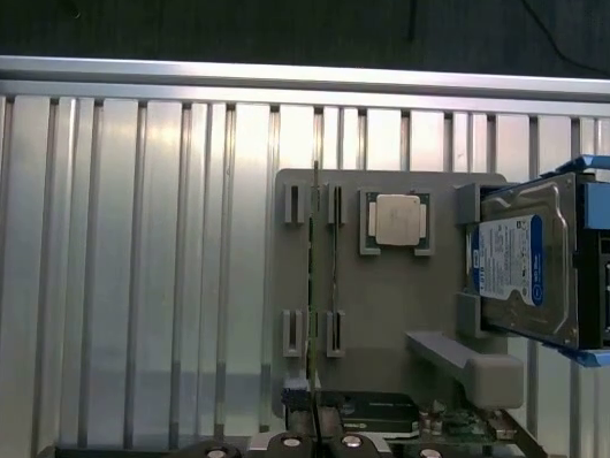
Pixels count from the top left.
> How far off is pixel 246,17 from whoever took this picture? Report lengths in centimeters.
around 128.2 cm
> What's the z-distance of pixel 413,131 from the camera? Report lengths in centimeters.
around 41.7 cm
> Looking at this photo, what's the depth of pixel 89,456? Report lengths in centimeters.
around 37.4 cm
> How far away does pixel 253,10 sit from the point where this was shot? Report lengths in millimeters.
around 1286 mm
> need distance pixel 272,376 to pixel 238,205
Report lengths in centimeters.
around 15.3 cm
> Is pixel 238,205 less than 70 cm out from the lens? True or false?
true
